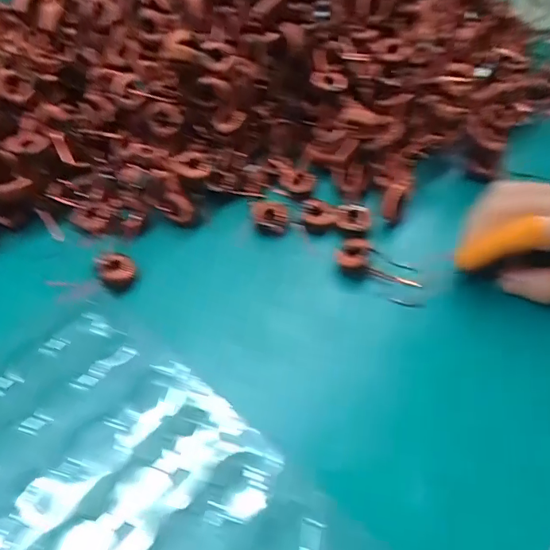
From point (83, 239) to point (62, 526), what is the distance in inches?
7.27

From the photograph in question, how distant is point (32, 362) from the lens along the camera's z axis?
264 millimetres

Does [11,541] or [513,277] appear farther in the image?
[513,277]

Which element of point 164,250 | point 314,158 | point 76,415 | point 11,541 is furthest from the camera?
point 314,158

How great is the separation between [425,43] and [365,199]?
0.126 metres

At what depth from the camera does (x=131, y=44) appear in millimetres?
347

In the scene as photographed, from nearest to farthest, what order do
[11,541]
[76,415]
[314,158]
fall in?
[11,541], [76,415], [314,158]

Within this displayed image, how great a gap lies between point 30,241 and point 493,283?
1.075 feet

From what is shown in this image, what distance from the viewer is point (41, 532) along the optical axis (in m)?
0.210

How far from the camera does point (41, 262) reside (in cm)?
31.2

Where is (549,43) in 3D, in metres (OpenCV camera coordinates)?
(0.293, -0.247, 0.476)

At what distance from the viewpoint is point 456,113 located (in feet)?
1.165

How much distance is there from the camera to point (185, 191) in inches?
13.16

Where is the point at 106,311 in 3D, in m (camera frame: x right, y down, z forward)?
(-0.109, 0.024, 0.288)

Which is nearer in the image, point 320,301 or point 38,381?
point 38,381

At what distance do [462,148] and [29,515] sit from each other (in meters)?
0.378

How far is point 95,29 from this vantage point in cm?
35.4

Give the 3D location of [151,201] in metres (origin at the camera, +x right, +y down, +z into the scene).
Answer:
(-0.091, -0.054, 0.327)

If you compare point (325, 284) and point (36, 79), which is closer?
point (325, 284)

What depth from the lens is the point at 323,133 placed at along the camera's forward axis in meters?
0.358

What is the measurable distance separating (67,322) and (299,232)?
17.0cm

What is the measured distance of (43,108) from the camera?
0.325 metres

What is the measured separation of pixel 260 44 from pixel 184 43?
0.187 feet
